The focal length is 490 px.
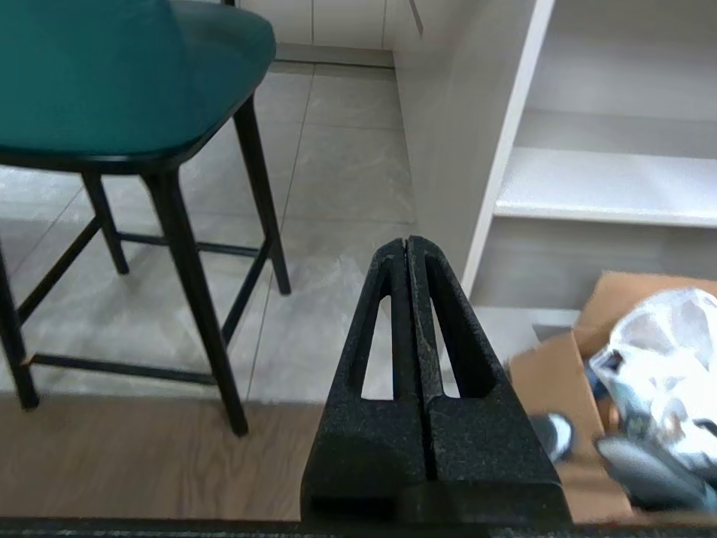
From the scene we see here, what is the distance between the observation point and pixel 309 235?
1303mm

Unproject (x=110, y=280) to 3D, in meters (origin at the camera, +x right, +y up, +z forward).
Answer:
(-0.582, -0.027, 1.138)

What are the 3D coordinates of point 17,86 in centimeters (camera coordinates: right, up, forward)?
(-31.6, 16.9, 45.1)

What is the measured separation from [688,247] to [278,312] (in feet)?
2.961

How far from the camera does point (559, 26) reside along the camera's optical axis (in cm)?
79.8

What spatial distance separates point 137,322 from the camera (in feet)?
3.426

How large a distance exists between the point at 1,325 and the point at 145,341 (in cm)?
27.9

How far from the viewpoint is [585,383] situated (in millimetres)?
703

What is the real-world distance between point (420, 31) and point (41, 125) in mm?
1078

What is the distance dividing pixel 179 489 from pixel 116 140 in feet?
1.867

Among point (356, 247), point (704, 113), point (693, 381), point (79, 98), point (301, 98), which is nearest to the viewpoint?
point (79, 98)

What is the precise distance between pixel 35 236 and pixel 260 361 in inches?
28.50

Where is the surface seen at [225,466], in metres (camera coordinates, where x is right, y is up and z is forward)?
(-0.226, -0.334, 0.819)

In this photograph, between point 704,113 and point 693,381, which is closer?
point 693,381

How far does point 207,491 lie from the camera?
2.576 ft

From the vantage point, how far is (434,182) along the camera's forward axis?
100.8 cm

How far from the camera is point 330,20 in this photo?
2.141 metres

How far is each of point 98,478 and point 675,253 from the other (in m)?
1.224

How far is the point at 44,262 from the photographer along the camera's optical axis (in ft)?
3.835

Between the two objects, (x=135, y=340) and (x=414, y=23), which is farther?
(x=414, y=23)

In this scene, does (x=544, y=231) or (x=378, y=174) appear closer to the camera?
(x=544, y=231)

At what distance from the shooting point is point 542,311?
0.955m

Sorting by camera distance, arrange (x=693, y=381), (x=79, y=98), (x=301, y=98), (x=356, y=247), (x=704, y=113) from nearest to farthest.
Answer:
(x=79, y=98) → (x=693, y=381) → (x=704, y=113) → (x=356, y=247) → (x=301, y=98)
